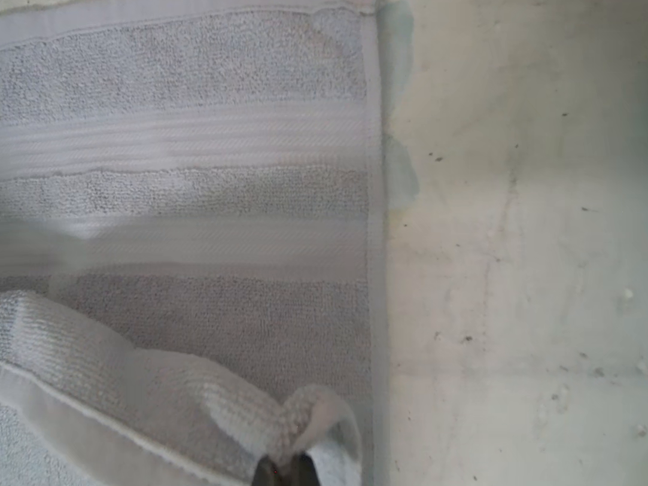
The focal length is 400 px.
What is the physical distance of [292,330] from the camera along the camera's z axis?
179 millimetres

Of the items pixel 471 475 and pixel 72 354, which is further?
pixel 471 475

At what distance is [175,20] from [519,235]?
178 mm

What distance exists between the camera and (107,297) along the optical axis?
0.623ft

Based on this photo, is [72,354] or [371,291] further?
[371,291]

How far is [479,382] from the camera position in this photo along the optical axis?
0.554ft

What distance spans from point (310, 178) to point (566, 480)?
15.2 centimetres

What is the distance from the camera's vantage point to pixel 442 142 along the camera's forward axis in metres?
0.171

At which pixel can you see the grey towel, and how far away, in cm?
(94, 147), 19.2 cm

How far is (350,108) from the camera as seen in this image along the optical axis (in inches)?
6.92

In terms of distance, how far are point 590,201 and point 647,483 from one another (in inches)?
3.97

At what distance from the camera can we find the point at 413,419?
0.565 feet

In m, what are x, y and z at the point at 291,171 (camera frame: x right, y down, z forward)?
(-0.015, -0.029, 0.179)

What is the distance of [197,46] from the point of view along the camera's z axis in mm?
185

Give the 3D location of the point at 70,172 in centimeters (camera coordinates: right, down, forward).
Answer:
(-13.0, -3.3, 19.4)

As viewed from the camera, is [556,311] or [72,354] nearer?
[72,354]

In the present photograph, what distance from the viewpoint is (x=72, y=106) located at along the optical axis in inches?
7.65

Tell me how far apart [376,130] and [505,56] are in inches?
2.21
